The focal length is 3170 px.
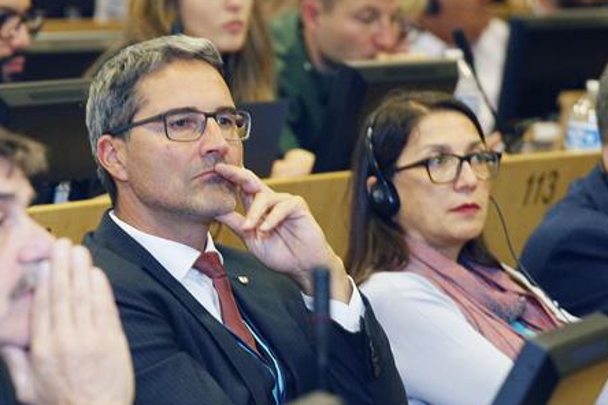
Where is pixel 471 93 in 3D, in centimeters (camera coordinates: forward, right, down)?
(889, 47, -30)

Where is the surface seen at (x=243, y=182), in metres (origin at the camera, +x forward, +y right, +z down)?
(5.18, -0.10, -0.03)

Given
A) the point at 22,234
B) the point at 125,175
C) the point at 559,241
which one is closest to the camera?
the point at 22,234

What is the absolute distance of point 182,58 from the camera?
17.6 feet

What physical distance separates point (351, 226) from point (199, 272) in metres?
0.90

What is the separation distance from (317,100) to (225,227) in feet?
9.01

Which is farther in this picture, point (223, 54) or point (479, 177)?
point (223, 54)

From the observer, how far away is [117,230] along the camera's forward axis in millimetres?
5109

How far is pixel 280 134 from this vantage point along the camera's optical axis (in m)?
7.08

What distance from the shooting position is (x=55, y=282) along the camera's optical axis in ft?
11.9

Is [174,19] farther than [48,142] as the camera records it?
Yes

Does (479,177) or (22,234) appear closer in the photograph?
(22,234)

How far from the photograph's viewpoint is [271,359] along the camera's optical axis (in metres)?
5.14

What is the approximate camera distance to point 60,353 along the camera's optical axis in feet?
11.8

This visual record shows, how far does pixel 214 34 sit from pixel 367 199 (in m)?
2.61

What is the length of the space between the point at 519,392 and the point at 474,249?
2909mm

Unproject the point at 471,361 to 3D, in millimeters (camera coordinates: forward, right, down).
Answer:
(5607, 296, 282)

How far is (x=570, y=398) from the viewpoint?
11.7 ft

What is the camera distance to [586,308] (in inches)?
264

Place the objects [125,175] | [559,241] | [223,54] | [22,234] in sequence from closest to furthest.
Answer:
[22,234]
[125,175]
[559,241]
[223,54]

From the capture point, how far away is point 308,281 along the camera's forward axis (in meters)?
5.27

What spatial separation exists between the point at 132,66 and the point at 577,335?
194 centimetres

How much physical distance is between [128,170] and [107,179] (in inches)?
6.4
